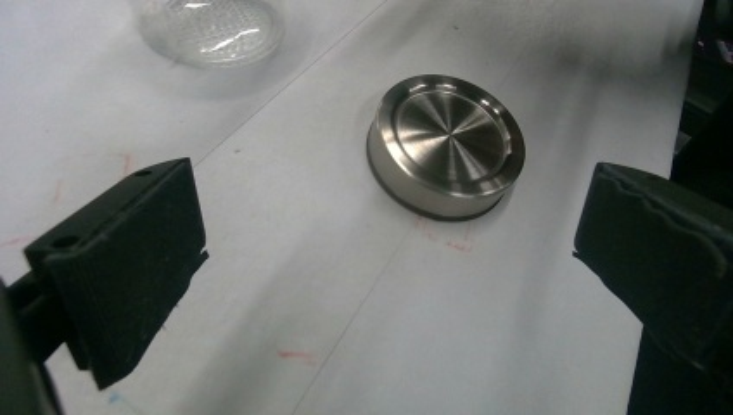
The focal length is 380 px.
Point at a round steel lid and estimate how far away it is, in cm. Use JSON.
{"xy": [443, 142], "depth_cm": 16.8}
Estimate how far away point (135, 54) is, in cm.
18.4
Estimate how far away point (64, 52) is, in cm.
17.6
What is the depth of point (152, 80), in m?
0.178
